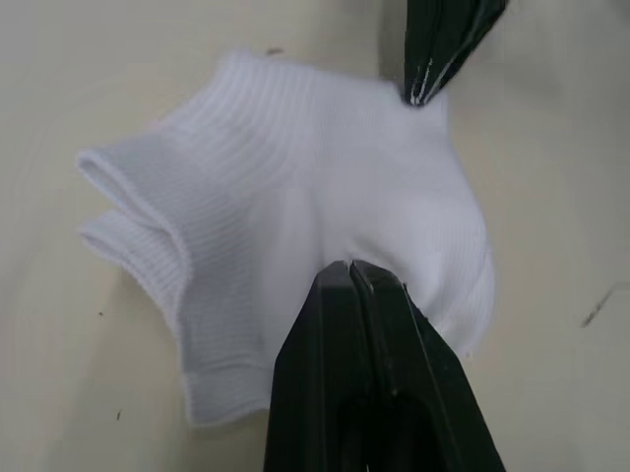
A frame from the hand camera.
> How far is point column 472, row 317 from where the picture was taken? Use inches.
about 3.7 in
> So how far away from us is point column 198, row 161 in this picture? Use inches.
about 4.1 in
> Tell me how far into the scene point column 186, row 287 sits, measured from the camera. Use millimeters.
about 85 mm
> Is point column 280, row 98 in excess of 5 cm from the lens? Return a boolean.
true
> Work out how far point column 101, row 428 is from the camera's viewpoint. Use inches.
about 3.9 in
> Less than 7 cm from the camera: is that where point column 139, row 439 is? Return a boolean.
false
